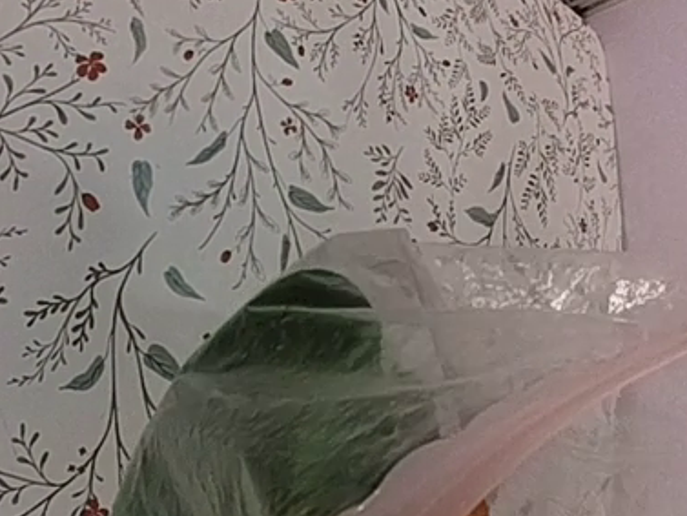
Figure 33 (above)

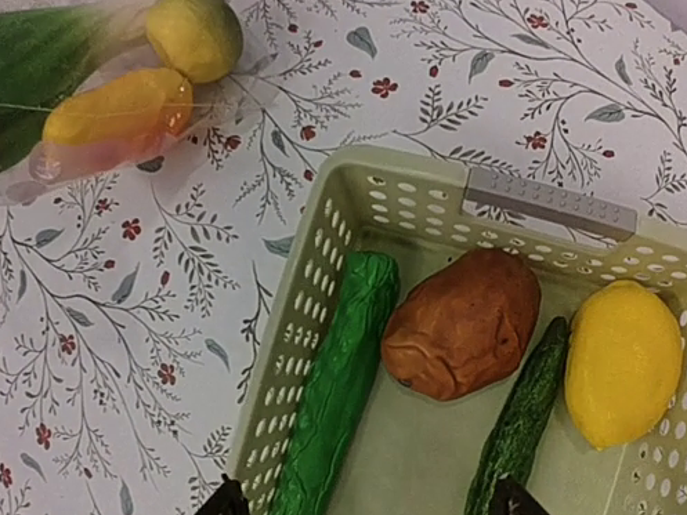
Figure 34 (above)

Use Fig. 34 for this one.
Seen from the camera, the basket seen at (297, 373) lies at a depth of 23 centimeters.
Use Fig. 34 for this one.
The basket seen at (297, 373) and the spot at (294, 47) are 23 centimeters apart.
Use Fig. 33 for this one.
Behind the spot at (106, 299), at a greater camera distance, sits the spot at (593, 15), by 45 centimeters.
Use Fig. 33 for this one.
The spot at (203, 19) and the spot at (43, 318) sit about 21 centimeters from each other.
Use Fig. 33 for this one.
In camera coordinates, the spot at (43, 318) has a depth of 28 centimeters.
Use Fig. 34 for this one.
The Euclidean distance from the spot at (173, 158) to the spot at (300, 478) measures 23 centimeters.
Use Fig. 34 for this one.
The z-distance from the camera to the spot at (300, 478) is 23 centimeters.
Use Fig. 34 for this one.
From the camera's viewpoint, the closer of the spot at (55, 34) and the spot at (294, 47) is the spot at (55, 34).
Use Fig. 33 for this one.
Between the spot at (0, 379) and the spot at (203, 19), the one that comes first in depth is the spot at (0, 379).
